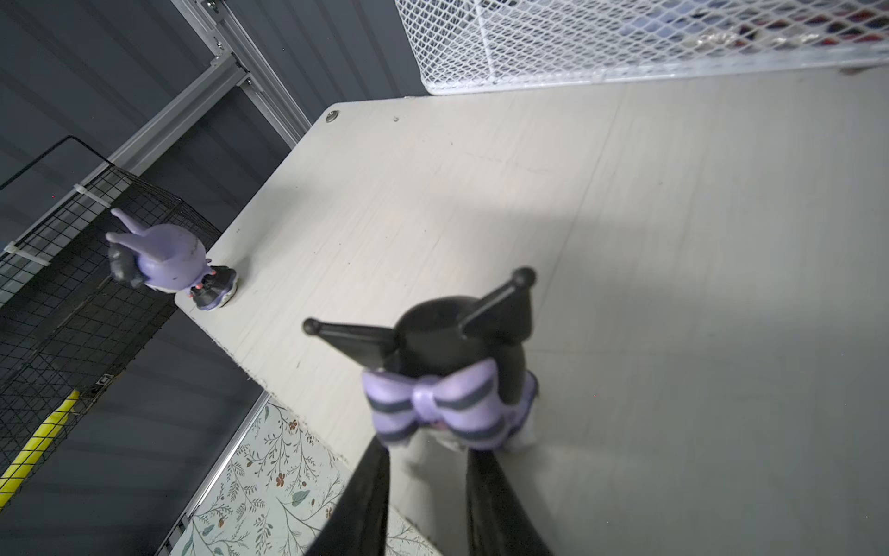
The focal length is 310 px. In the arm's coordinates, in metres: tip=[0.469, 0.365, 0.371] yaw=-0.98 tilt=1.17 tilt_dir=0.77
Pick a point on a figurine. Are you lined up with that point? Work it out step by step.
Figurine: at (155, 255)
Spot straight below the gripper: (424, 448)
Gap right in the image ≈ -0.125 m
Gap up in the image ≈ 0.081 m
Image right, in the arm's axes = (cos(yaw), sin(yaw)) = (cos(-0.98), sin(-0.98)) = (0.557, -0.830)
Image up, in the arm's axes = (-sin(yaw), cos(yaw)) = (0.830, 0.557)
Move = gap right × image right + gap up × image up = -0.125 × (0.557, -0.830) + 0.081 × (0.830, 0.557) = (-0.002, 0.149) m
Target = tip + move = (0.469, 0.365) + (-0.002, 0.149) = (0.467, 0.514) m
Length of the move = √((-0.002)² + 0.149²) = 0.149 m
Lined up (within 0.02 m)? 0.149 ≥ 0.02, so no
